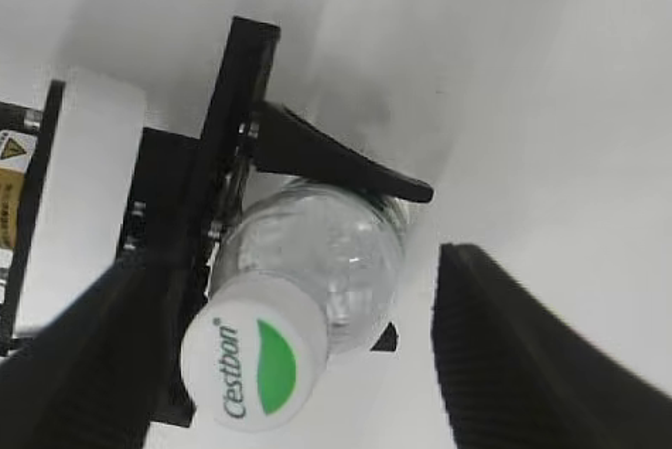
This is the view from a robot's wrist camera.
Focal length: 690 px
The bottle seen at (x=326, y=249) measures 5.3 centimetres across.
